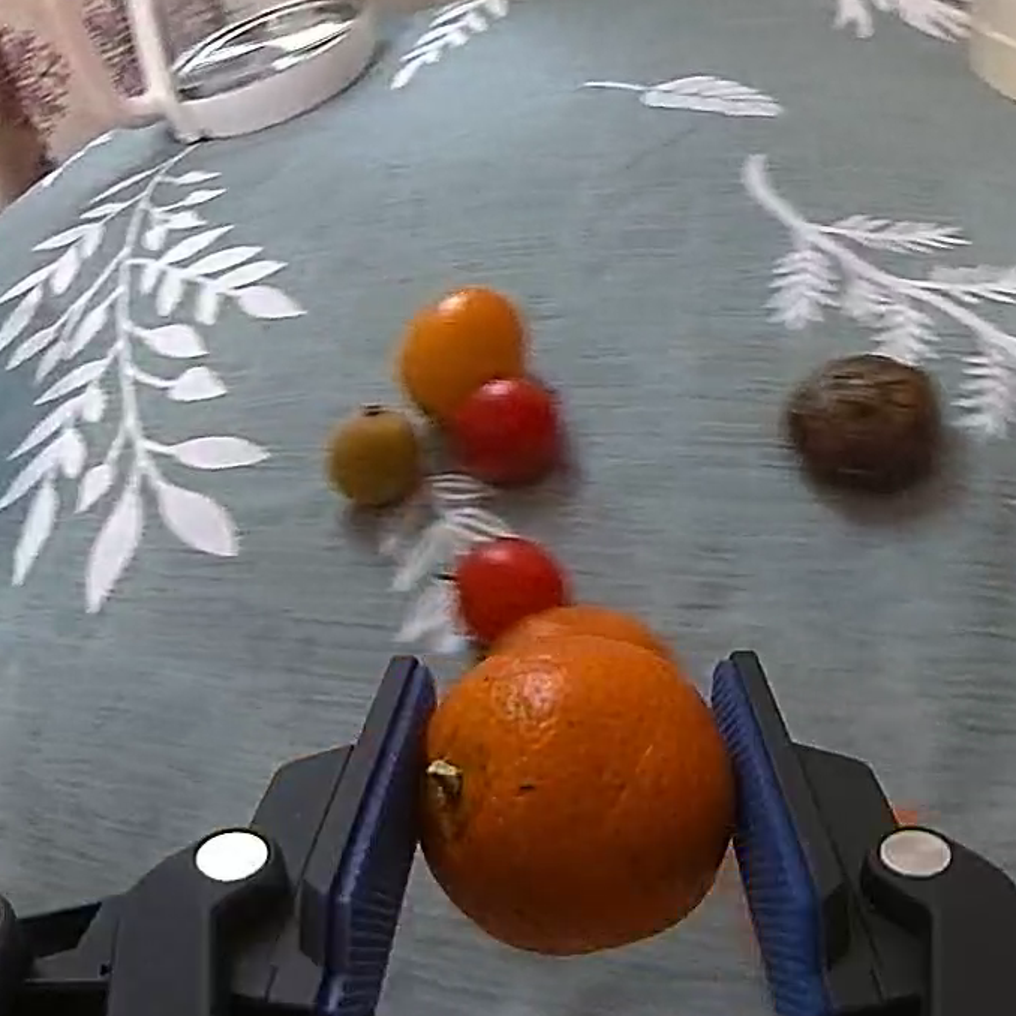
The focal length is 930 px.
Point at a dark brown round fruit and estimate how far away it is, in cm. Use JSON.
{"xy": [860, 420], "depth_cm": 22.6}
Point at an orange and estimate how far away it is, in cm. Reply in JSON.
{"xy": [577, 770], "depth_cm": 9.1}
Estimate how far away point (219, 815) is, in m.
0.194
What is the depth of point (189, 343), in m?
0.351
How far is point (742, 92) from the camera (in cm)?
41.3
